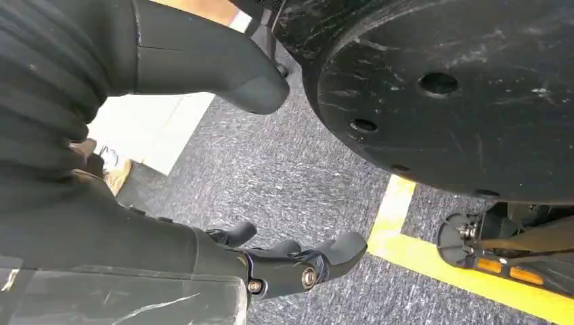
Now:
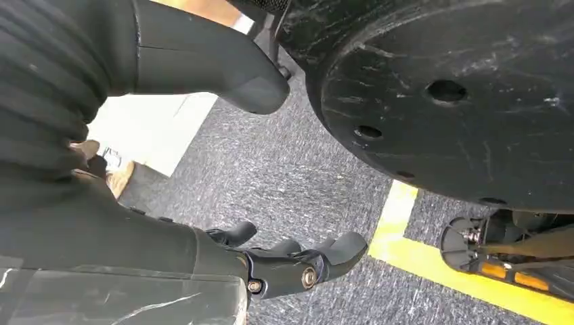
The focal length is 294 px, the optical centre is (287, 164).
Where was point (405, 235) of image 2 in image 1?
[402, 231]
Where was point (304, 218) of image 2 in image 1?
[301, 215]
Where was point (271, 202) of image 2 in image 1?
[269, 200]
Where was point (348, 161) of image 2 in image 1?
[345, 158]
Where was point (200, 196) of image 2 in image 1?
[197, 194]
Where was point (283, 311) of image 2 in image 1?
[281, 307]
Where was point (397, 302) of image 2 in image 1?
[394, 297]
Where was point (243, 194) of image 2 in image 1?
[241, 192]
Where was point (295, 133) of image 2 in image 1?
[292, 130]
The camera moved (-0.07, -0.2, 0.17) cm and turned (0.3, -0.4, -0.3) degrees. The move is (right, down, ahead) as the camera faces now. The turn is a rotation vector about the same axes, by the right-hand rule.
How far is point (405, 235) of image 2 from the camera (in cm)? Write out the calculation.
Same point in image 1: (402, 231)
Lens distortion: small
With the camera's turn undone = (402, 231) rotated by (-0.3, 0.4, 0.3) degrees = (404, 233)
Disparity in y = 233 - 235 = -2 px, too small to triangulate
Estimated depth ~ 59.9 cm
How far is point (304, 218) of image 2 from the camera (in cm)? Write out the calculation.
Same point in image 1: (301, 215)
Lens distortion: small
With the camera's turn undone = (301, 215) rotated by (-0.3, 0.4, 0.3) degrees = (303, 217)
Disparity in x = 303 - 304 = -1 px, too small to triangulate
Estimated depth ~ 78.1 cm
